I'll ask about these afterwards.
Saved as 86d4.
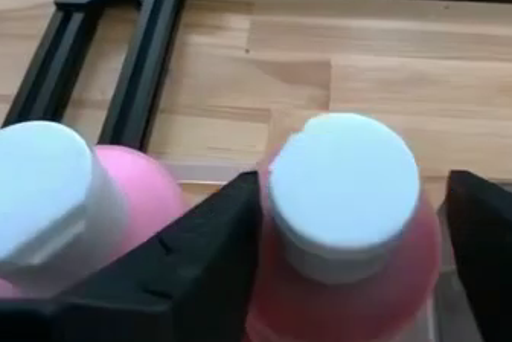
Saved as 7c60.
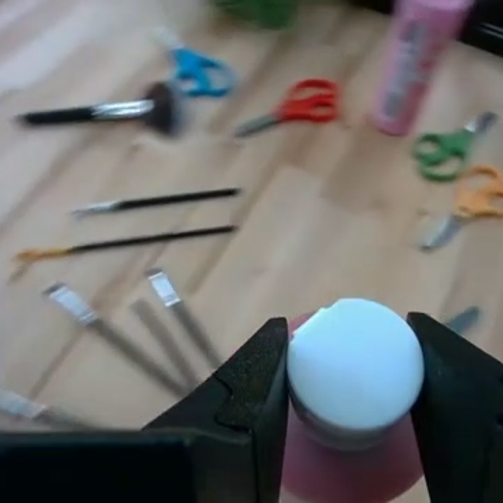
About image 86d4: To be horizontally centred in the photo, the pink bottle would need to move left.
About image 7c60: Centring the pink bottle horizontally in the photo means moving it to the left.
